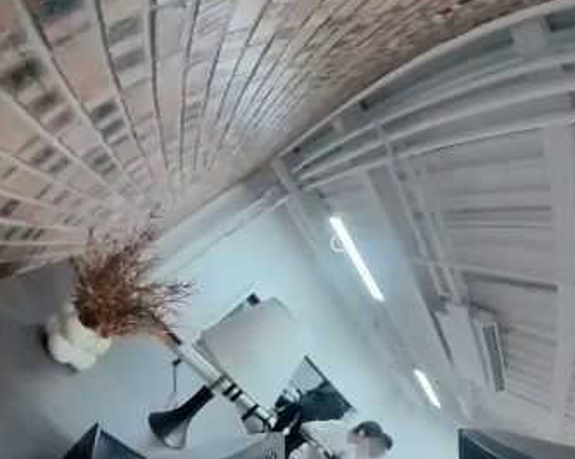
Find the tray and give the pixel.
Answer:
(88, 451)

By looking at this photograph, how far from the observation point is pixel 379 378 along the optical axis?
4.497 metres

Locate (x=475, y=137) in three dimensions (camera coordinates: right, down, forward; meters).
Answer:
(1.031, -0.602, 1.273)

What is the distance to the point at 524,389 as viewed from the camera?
6.704 ft

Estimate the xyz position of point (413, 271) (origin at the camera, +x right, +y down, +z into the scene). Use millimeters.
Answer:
(1387, 434, 2644)

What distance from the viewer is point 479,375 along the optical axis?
2.379 m

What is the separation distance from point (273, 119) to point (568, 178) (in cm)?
163.8

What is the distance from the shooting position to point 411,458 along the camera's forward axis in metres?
2.788

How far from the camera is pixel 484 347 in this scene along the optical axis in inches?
82.95

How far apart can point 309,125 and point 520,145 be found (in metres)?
1.551

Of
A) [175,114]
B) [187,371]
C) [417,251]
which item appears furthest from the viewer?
[417,251]

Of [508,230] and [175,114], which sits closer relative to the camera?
[175,114]

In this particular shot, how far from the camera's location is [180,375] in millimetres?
779

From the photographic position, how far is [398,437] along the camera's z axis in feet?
10.558

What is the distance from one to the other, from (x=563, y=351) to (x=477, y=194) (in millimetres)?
1716

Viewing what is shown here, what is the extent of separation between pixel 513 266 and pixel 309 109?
6.835 ft

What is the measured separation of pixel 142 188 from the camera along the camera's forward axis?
104.4cm
